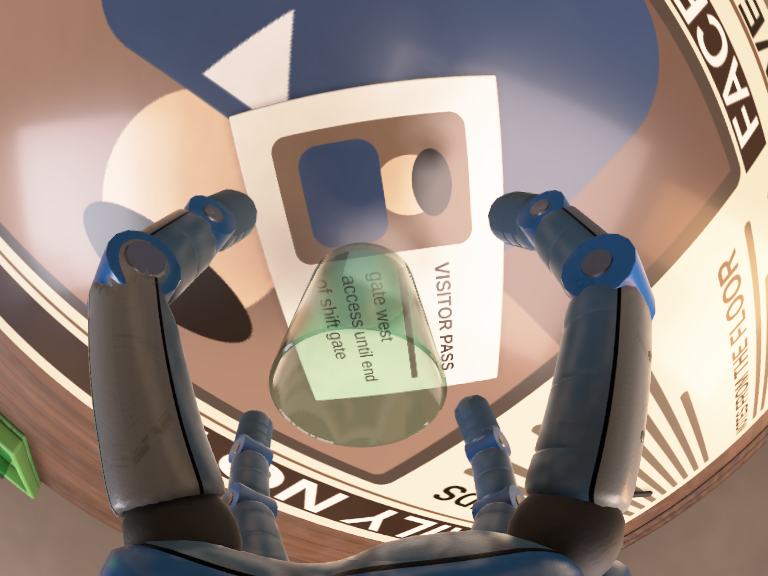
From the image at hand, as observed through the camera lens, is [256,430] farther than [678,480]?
No

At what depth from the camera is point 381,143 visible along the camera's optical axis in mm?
177

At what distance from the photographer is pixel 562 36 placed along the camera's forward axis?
5.72 inches

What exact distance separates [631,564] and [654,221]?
2443 mm

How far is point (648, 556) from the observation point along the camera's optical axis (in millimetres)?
1211

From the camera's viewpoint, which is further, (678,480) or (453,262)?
(678,480)

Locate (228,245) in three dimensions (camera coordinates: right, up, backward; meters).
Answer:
(-0.047, 0.013, -0.098)

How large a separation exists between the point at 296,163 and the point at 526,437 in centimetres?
32.7

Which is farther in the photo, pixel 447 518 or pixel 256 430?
pixel 447 518

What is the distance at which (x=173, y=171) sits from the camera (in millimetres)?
180

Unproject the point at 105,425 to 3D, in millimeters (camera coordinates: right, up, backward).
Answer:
(-41, -20, -37)

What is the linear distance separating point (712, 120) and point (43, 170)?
519 millimetres

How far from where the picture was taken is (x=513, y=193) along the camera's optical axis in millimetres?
107

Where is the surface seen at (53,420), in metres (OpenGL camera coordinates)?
(-0.506, -0.203, -0.331)

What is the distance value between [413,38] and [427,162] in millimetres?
71

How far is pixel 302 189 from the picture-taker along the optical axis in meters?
0.19

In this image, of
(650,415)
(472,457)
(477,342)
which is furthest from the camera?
(650,415)

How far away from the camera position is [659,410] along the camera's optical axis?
0.32 metres

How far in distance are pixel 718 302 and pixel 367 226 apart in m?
0.37

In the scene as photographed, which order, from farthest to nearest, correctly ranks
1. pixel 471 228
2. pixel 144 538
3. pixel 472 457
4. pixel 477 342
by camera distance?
pixel 477 342, pixel 471 228, pixel 472 457, pixel 144 538

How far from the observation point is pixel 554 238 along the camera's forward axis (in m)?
0.08

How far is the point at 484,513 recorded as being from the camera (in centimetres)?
10.5

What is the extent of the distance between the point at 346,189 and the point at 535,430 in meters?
0.29
